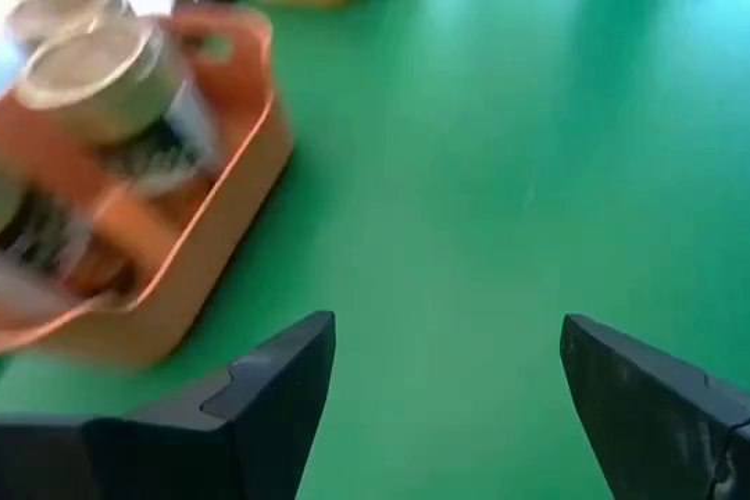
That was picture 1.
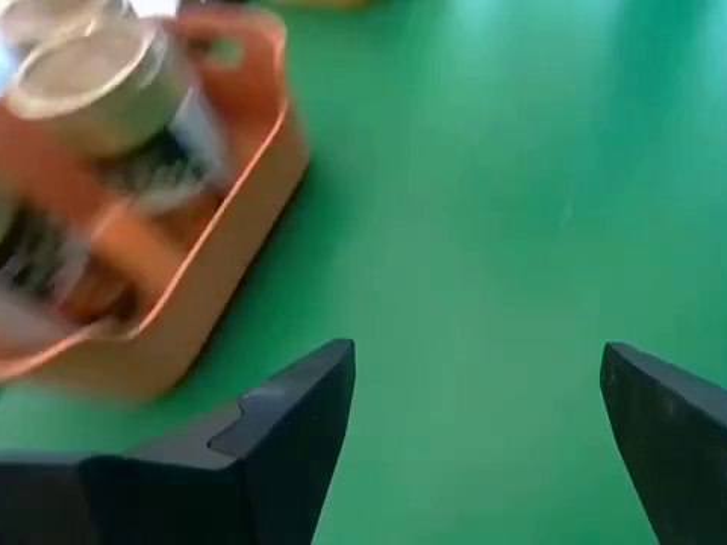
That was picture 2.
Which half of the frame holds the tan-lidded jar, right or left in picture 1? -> Left.
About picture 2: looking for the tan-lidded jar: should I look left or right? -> Left.
